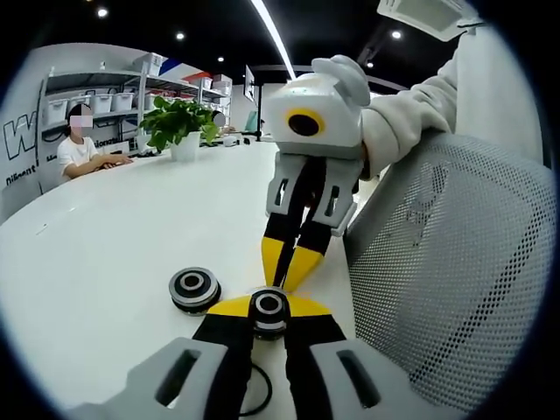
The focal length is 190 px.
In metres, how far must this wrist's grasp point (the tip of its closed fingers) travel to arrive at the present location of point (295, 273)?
0.030

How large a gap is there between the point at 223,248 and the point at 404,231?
0.206 metres

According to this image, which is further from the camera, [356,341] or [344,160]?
[344,160]

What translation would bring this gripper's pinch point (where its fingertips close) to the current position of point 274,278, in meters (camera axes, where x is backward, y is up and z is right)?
(-0.032, 0.004, -0.005)

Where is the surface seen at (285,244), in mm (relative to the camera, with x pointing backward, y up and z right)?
(-153, -26, 8)

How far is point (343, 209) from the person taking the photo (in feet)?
0.460

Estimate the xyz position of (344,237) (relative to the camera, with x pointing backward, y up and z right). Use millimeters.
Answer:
(-256, -36, 100)

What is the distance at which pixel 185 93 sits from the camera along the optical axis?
2891mm

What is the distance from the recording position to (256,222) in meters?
0.269

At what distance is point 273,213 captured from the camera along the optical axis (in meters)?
0.162

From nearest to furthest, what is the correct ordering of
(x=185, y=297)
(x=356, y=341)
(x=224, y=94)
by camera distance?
(x=356, y=341)
(x=185, y=297)
(x=224, y=94)

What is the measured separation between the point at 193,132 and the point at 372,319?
33.00 inches

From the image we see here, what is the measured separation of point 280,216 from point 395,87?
18.891 feet

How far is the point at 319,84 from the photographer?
0.096 m

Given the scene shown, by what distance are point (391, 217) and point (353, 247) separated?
6.6 cm

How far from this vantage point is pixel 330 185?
0.482 ft

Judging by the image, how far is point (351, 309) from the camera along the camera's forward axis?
138mm

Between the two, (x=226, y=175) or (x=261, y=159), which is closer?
(x=226, y=175)

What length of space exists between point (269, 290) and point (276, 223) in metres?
0.056

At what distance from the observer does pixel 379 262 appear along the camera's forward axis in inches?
6.91

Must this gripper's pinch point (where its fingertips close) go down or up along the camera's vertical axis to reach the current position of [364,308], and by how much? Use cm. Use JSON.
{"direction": "down", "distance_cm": 3.6}

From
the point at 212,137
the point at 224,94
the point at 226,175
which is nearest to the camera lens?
the point at 226,175

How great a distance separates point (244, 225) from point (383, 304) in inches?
8.02

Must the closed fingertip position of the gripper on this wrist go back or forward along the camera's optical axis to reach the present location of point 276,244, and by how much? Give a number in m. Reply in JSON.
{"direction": "forward", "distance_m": 0.037}

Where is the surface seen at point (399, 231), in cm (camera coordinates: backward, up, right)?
(-17.1, -2.0, 13.7)

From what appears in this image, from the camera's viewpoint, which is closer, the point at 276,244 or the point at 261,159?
the point at 276,244

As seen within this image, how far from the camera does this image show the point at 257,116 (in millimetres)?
1923
